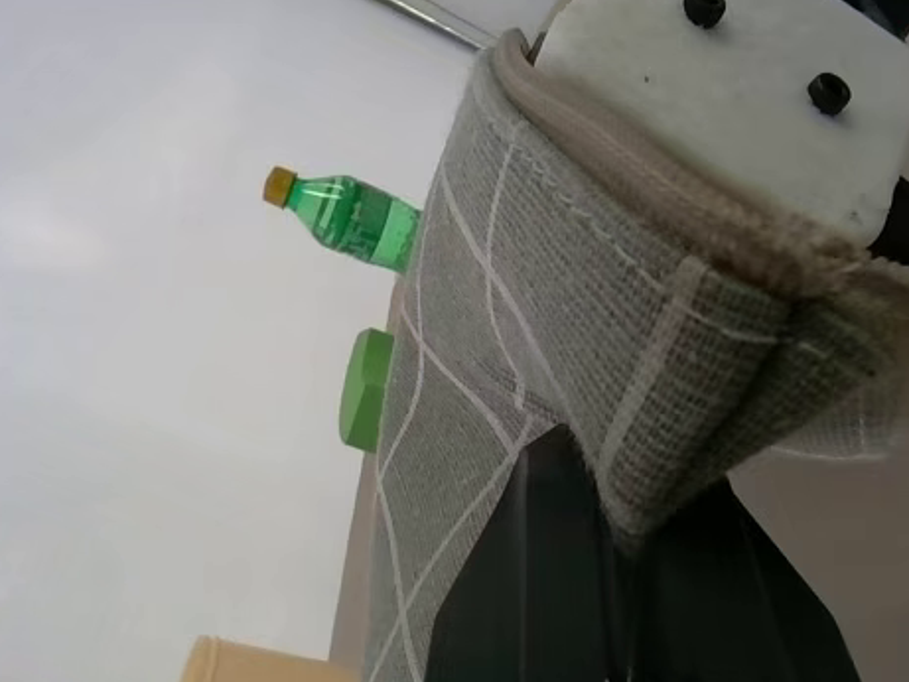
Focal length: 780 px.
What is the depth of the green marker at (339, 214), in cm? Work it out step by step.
Actual size ≈ 5.7 cm
Opposite edges: (327, 247), (352, 181)
Size in the image = √((352 − 327)² + (247 − 181)²) = 71 px
Depth = focal length × actual size / size in the image = 780 × 5.7 / 71 = 62.6 cm
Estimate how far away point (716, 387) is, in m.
0.062
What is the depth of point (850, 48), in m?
0.098
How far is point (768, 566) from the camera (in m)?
0.066
